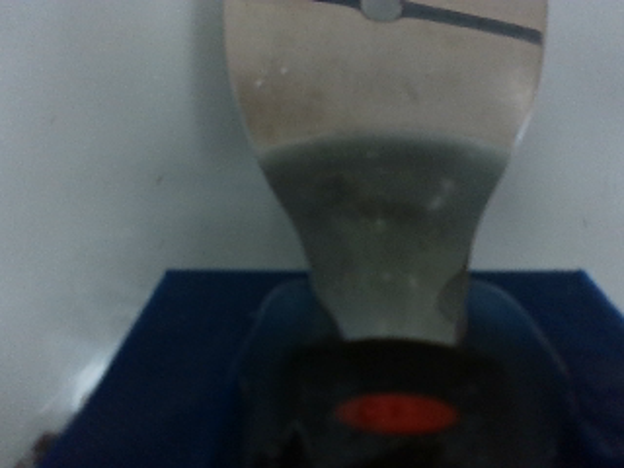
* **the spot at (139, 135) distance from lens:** 0.12 m
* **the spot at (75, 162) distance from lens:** 0.12 m
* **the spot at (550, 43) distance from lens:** 0.12 m
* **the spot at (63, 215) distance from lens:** 0.11 m
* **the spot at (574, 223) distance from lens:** 0.11 m
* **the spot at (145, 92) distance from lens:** 0.12 m
